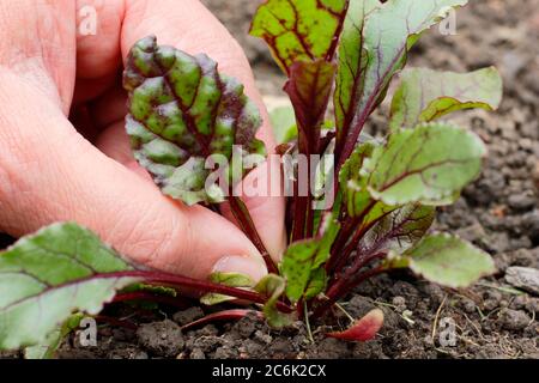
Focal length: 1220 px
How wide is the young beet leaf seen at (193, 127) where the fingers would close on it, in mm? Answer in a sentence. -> A gripper closing on the young beet leaf seen at (193, 127) needs an opening of about 31 millimeters.
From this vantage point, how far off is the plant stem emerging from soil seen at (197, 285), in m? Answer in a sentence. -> Measured from the camera, the plant stem emerging from soil seen at (197, 285) is 0.292 meters away.
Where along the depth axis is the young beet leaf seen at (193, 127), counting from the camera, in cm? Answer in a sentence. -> Seen from the camera, the young beet leaf seen at (193, 127) lies at a depth of 30.1 centimeters.
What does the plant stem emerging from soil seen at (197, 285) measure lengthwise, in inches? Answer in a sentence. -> The longest visible dimension of the plant stem emerging from soil seen at (197, 285) is 1.8 inches.
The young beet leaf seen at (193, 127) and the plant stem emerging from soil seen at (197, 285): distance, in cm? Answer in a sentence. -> The distance of the young beet leaf seen at (193, 127) from the plant stem emerging from soil seen at (197, 285) is about 3.9 centimeters.
